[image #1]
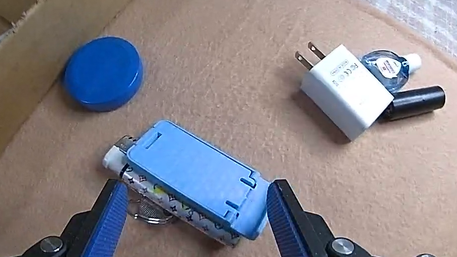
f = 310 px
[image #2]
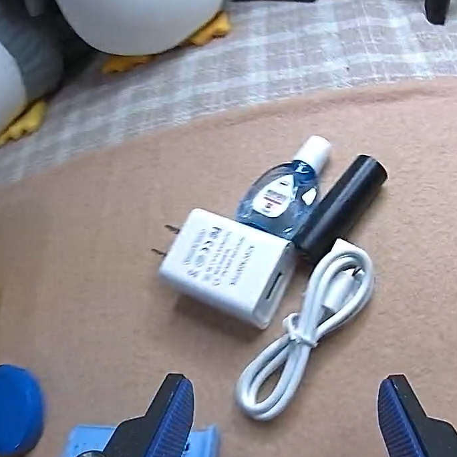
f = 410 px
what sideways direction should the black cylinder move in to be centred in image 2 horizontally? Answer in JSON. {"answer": "left"}
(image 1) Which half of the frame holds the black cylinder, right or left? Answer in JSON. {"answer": "right"}
